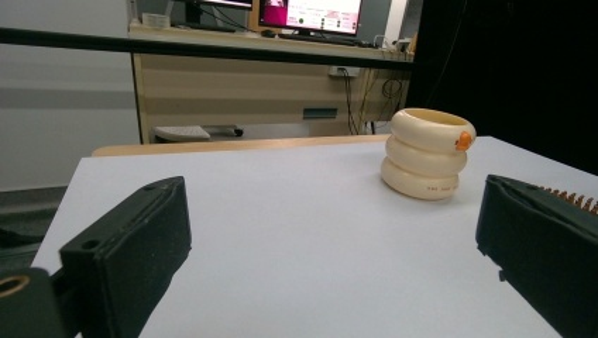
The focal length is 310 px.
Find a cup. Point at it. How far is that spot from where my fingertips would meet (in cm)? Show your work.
Where the fingertips would meet: pixel (325, 189), depth ≈ 11.4 cm
Cup: pixel (430, 140), depth ≈ 35.5 cm
Ahead = object depth - fingertip depth = 35.5 - 11.4 = 24.1 cm
Right of the fingertips ≈ 14.3 cm
Down from the fingertips ≈ -4.1 cm
Straight-line distance = √(ahead² + right² + down²) = √(24.1² + 14.3² + (-4.1)²) = 28.3 cm
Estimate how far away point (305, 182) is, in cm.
40.4
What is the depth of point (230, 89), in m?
1.460
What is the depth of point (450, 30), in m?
1.397
